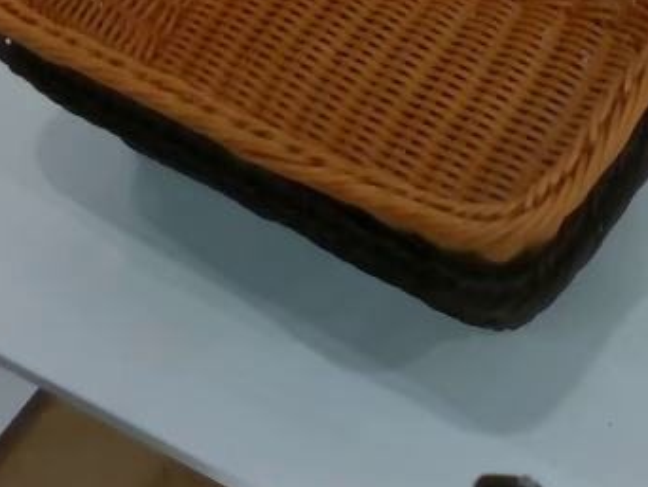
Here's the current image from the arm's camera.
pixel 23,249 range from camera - 58.3 cm
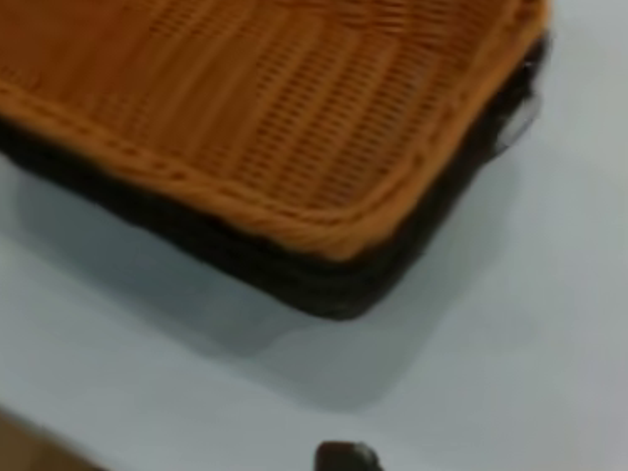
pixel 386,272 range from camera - 45.5 cm
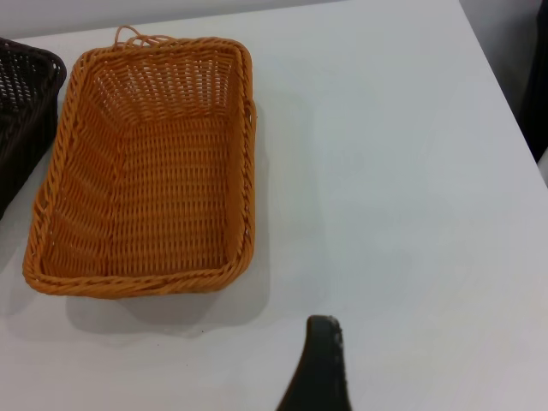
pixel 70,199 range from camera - 52.2 cm
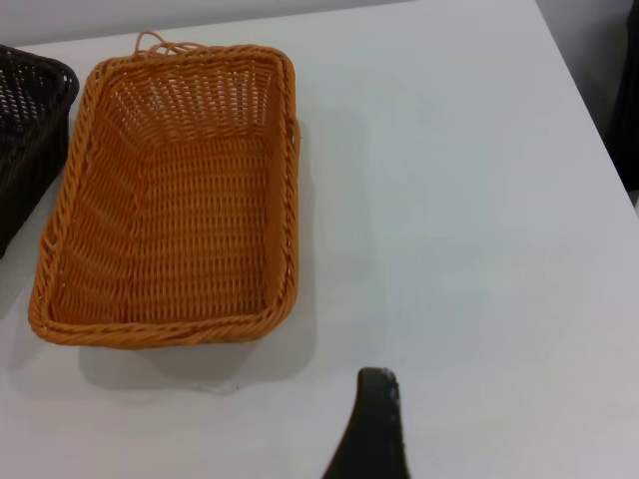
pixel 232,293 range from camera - 53.2 cm
